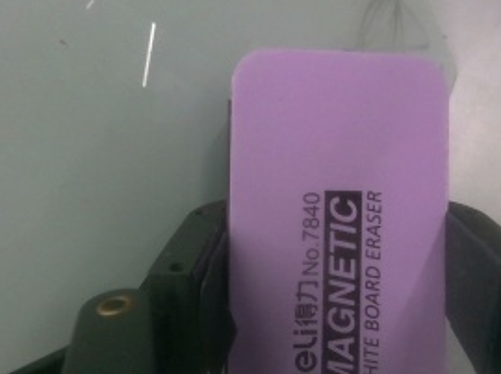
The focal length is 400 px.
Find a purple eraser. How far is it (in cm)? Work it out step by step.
Pixel: (340, 136)
Edges: (230, 238), (442, 240)
Size in the image = sqrt((442 - 230)^2 + (240 - 238)^2) = 212 px
Physical size ≈ 4.4 cm
Distance from the camera = focal length * physical size / size in the image = 400 * 4.4 / 212 = 8.3 cm
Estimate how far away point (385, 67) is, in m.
0.089
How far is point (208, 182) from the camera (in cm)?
11.0
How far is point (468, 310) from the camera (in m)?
0.075
